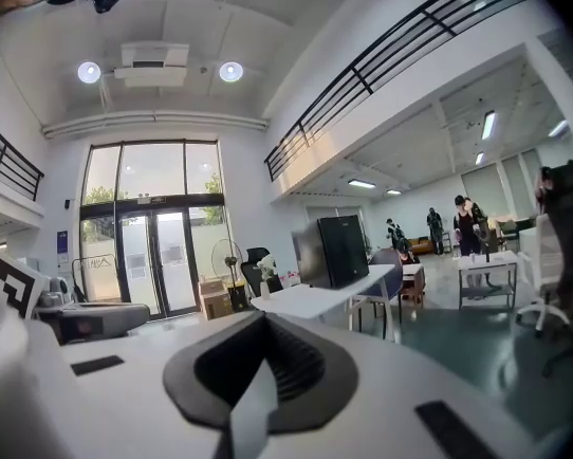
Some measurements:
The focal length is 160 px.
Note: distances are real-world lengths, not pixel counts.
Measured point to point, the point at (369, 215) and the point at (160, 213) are 7.29 m apart.
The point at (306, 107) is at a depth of 3.03 m.
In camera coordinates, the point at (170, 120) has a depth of 2.89 m.
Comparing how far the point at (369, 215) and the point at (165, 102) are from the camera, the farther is the point at (369, 215).
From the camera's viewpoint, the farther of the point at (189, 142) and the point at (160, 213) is the point at (189, 142).
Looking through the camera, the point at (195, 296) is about 3.00 m away.
